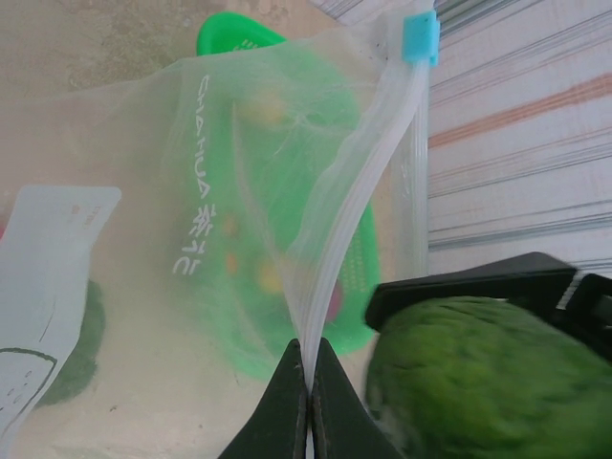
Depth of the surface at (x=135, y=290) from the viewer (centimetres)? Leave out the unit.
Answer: 35.8
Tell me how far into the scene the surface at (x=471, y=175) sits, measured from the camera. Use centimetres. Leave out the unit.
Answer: 76.2
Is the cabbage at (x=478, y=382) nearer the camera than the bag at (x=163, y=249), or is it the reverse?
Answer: cabbage
